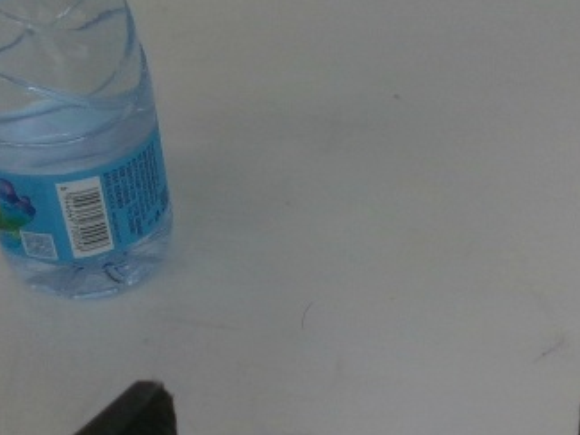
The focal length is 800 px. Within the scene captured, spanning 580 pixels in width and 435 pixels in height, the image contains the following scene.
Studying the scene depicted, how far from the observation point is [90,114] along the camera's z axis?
257mm

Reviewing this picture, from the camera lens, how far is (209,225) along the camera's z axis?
34.0 centimetres

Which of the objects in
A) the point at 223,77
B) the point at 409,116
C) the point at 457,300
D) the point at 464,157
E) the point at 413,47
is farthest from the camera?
the point at 413,47

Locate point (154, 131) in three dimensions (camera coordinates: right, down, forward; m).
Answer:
(-0.047, -0.030, 0.285)

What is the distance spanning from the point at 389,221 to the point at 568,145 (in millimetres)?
110

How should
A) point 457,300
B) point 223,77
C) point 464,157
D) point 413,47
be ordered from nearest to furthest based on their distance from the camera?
point 457,300, point 464,157, point 223,77, point 413,47

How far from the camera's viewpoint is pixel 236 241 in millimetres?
331

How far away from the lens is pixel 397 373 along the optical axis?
27.5 centimetres

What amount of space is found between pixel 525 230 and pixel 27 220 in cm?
19.7

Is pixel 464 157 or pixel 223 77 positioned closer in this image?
pixel 464 157

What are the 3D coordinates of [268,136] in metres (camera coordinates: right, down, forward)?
(-0.010, -0.040, 0.394)

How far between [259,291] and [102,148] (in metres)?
0.08

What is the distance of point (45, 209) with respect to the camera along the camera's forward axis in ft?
0.89

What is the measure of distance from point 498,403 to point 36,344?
16.0cm

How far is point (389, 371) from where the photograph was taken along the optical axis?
0.904 ft

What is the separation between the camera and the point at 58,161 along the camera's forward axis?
0.859 feet

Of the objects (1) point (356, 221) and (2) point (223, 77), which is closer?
(1) point (356, 221)

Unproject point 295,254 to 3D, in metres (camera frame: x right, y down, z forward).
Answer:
(0.002, 0.015, 0.325)

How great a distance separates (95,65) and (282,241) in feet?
0.37

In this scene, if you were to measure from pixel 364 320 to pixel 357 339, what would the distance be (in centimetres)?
1.0

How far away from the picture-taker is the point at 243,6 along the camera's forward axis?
0.51m

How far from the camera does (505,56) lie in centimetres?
46.0

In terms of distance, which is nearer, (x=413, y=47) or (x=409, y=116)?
(x=409, y=116)
